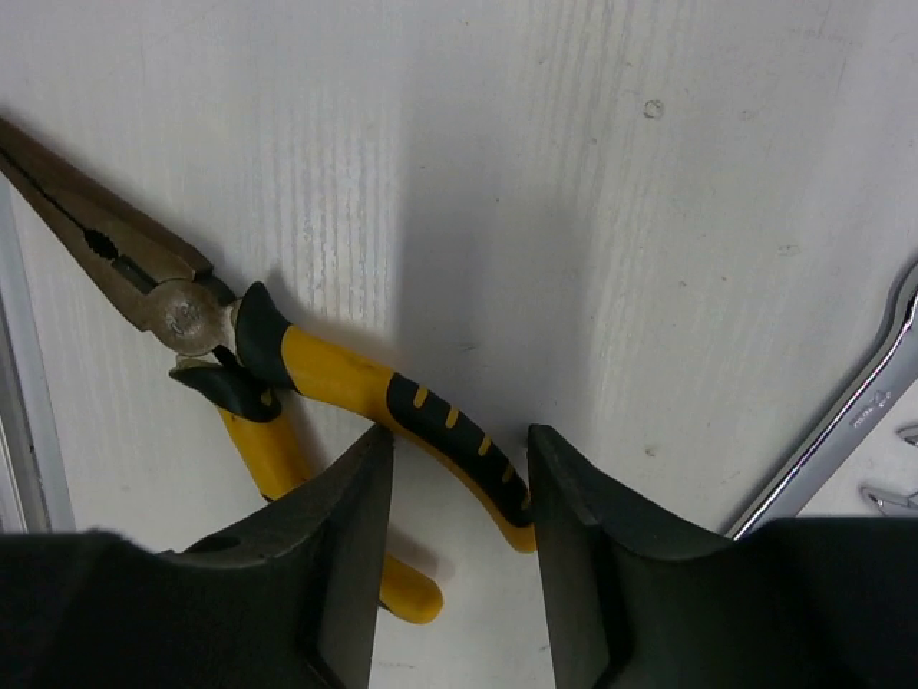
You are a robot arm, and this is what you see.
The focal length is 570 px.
**Question:** Suppose a half-photo thumbnail must include the silver open-end wrench @ (891,372). Which half, left or right, should it show? Format: JSON
**Answer:** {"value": "right"}

**Question:** Is the pliers @ (240,352)'s center x pixel coordinate greater than the silver open-end wrench @ (891,372)'s? Format: JSON
**Answer:** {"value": "no"}

**Question:** If a crop mistakenly cut the pliers @ (240,352) out of the photo, which half was removed, left or right? Format: JSON
**Answer:** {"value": "left"}

